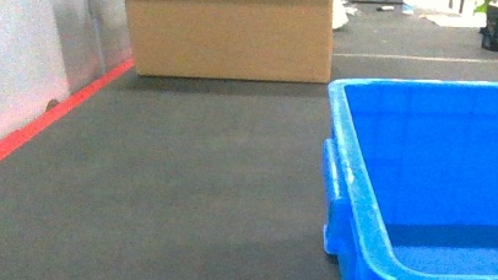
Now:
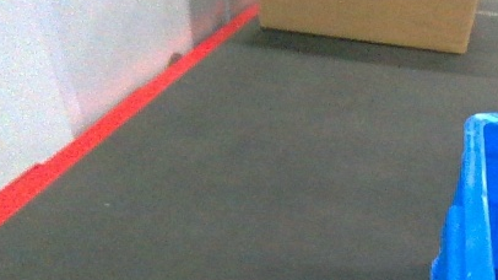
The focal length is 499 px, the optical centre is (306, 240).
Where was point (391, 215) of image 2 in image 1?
[282, 201]
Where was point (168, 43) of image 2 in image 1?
[43, 89]
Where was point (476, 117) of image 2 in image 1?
[336, 80]
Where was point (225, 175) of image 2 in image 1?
[117, 188]
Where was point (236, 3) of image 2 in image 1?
[108, 57]
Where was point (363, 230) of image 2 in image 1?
[258, 214]
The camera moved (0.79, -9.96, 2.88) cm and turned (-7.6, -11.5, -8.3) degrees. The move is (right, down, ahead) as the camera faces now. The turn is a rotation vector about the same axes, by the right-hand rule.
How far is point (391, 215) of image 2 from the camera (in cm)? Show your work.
Match in image 1: (282, 201)
Lens distortion: small
With the camera's turn undone = (282, 201) rotated by (7.6, 11.5, 8.3) degrees = (394, 137)
Shift in y = 137 - 215 = -78 px
Pixels from centre = 137 - 240 = -103 px
Depth = (focal length * move down - pixels from centre * move ahead) / shift = (499 * (-9.96) - (-103) * 2.88) / (-78) = (-4970.04 - (-296.64)) / (-78) = -4673.4 / (-78) = 59.9 cm
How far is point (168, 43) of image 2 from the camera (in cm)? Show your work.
Match in image 1: (43, 89)
Lens distortion: small
With the camera's turn undone = (43, 89) rotated by (7.6, 11.5, 8.3) degrees = (178, -1)
Shift in y = -1 - 43 = -44 px
Pixels from centre = -1 - 240 = -241 px
Depth = (focal length * move down - pixels from centre * move ahead) / shift = (499 * (-9.96) - (-241) * 2.88) / (-44) = (-4970.04 - (-694.08)) / (-44) = -4275.96 / (-44) = 97.2 cm
